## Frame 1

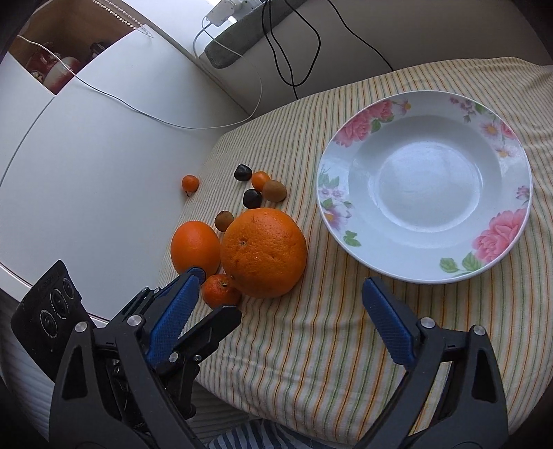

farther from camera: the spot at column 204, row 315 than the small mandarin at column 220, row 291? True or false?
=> True
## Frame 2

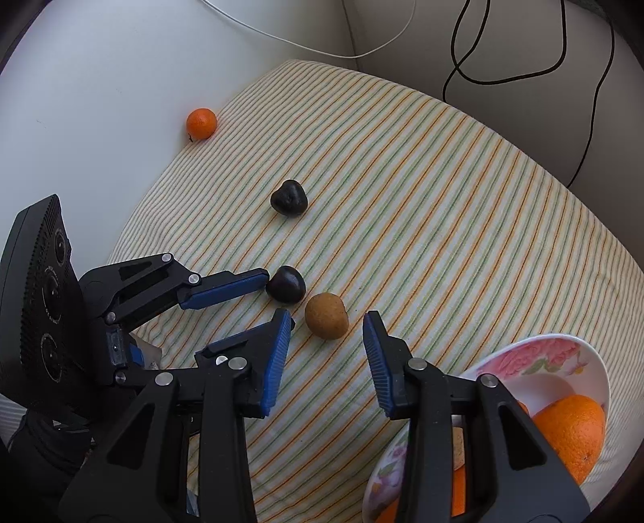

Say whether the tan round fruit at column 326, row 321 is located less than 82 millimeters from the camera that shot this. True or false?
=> False
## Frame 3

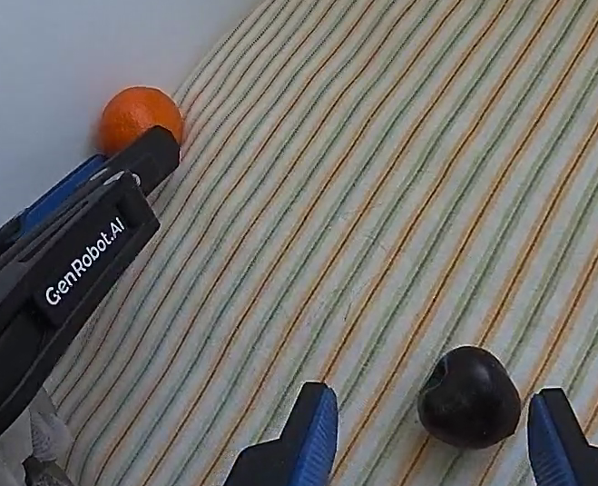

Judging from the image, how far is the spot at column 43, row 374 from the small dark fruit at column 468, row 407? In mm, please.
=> 96 millimeters
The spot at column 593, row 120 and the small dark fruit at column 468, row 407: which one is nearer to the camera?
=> The small dark fruit at column 468, row 407
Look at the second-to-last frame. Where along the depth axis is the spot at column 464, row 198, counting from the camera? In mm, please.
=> 147 millimeters
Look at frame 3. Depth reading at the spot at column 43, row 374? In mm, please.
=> 108 millimeters
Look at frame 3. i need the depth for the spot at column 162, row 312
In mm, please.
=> 197 millimeters
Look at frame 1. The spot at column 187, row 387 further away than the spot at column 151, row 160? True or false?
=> False
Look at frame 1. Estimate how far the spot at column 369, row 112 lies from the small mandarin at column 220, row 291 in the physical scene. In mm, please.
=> 227 millimeters
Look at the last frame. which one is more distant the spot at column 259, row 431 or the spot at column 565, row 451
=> The spot at column 259, row 431
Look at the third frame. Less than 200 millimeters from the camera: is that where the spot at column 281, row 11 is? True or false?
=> False
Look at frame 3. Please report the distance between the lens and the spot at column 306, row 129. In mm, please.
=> 203 millimeters
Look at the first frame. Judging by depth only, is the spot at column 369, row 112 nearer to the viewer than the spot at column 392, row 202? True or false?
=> False
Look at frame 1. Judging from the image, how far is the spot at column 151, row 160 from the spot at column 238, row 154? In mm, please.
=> 184 millimeters
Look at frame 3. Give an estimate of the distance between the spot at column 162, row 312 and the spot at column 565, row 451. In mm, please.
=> 149 millimeters
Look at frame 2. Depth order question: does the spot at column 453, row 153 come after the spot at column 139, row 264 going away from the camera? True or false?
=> True
